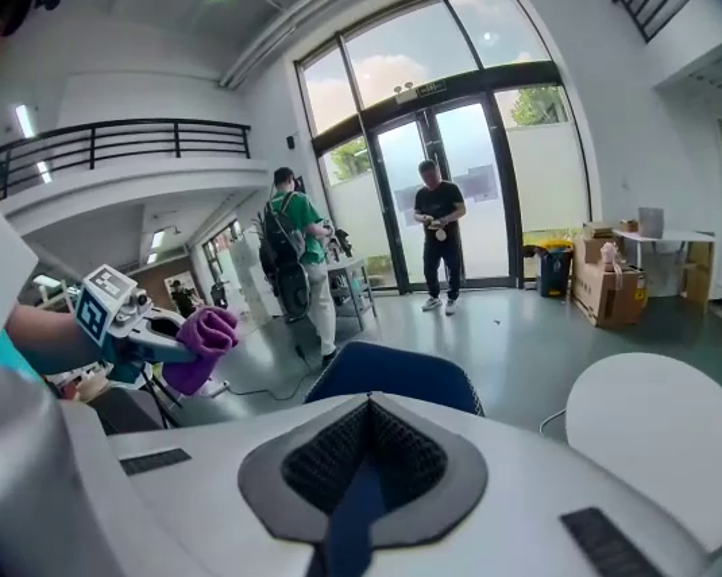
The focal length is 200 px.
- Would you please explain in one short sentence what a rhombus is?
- A rhombus is a four-sided flat shape whose sides are all equal in length.
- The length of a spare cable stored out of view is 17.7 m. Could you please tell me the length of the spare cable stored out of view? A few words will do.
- It is 17.7 m.
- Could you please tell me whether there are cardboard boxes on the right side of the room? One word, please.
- Yes
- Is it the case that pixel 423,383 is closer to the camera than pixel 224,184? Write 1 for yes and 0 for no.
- 1
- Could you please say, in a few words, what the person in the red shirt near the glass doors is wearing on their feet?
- The shirt is black; the shoes look white.
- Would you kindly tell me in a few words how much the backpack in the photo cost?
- Sorry, the photo can't show that.
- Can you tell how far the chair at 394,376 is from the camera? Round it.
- Around 0.4 metres
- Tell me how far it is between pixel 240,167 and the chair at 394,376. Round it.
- Around 3.6 metres
